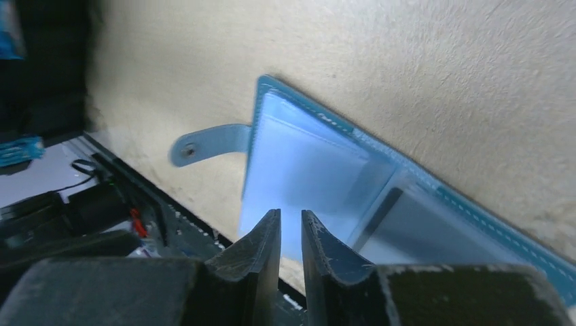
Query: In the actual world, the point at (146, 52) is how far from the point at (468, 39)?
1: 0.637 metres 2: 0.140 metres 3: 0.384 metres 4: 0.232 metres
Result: 4
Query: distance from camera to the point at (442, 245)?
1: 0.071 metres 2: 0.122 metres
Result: 2
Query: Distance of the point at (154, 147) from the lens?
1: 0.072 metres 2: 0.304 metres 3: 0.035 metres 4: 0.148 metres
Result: 2
